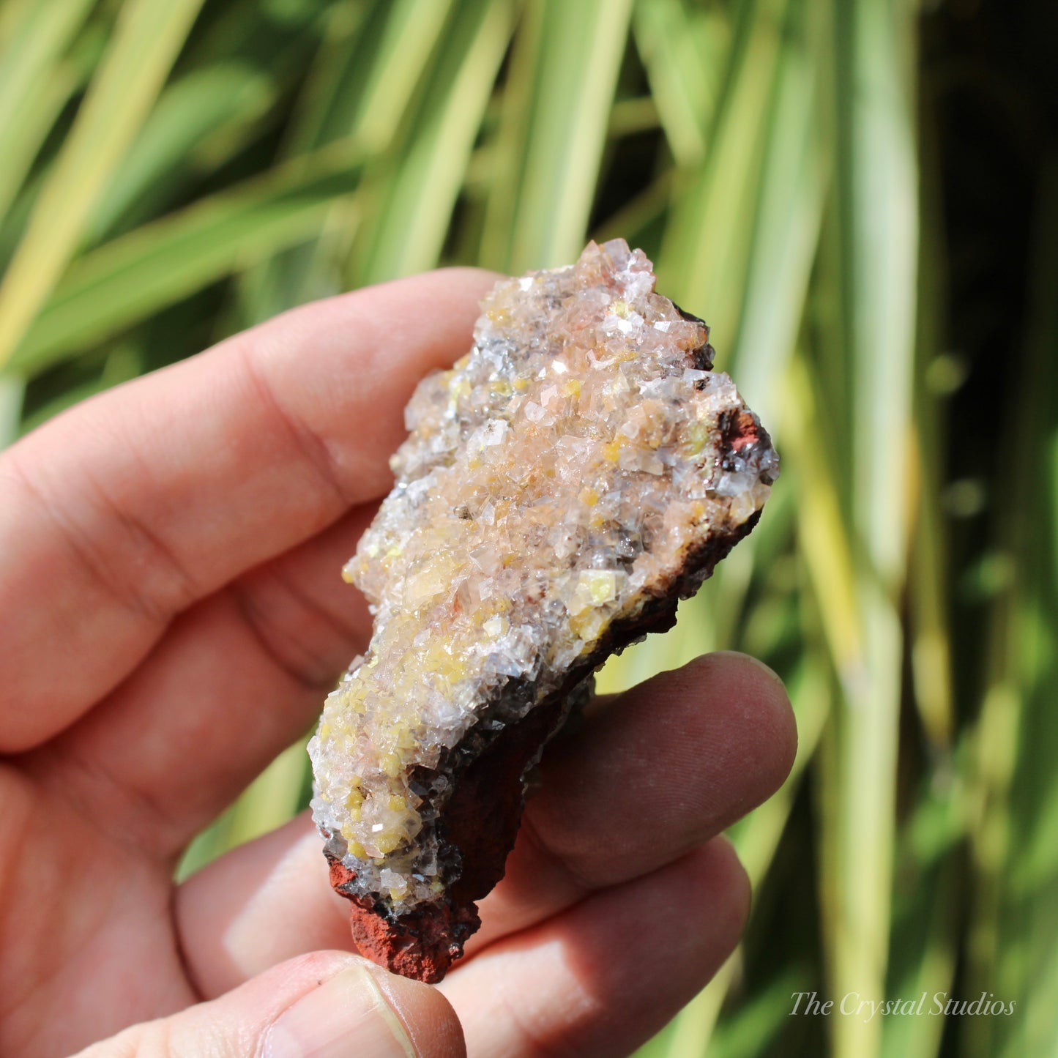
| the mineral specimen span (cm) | 7.0 |
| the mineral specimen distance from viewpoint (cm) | 14.8 |
